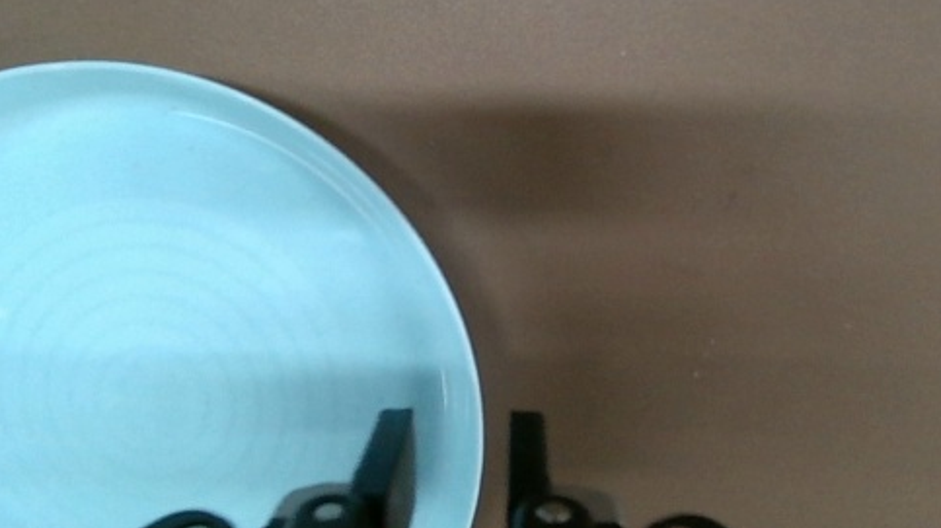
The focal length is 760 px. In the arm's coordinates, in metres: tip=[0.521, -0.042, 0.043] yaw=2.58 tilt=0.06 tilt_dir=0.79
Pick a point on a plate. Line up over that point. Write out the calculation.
Plate: at (162, 308)
Where the gripper would land: (474, 393)
Gap right in the image ~ -0.085 m
Gap up in the image ~ 0.021 m
Image right, in the arm's axes = (cos(yaw), sin(yaw)) = (cos(2.58), sin(2.58)) = (-0.846, 0.533)
Image up, in the arm's axes = (-sin(yaw), cos(yaw)) = (-0.533, -0.846)
Move = gap right * image right + gap up * image up = -0.085 * (-0.846, 0.533) + 0.021 * (-0.533, -0.846) = (0.061, -0.063) m
Target = tip + move = (0.521, -0.042) + (0.061, -0.063) = (0.582, -0.105) m
Distance to move = sqrt(0.061**2 + (-0.063)**2) = 0.088 m
Lined up to begin with (within 0.02 m)? 0.088 >= 0.02, so no
